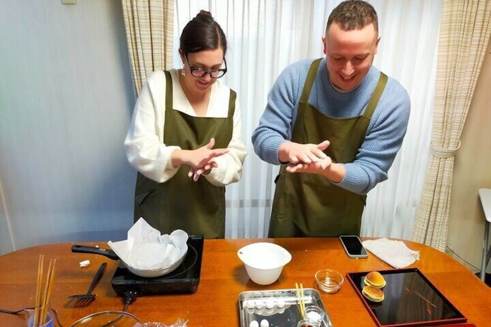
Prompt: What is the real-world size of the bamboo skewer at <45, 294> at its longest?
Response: 0.7 ft

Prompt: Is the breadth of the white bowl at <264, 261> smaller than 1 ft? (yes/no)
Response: Yes

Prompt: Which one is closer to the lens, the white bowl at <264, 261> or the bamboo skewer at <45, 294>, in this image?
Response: The bamboo skewer

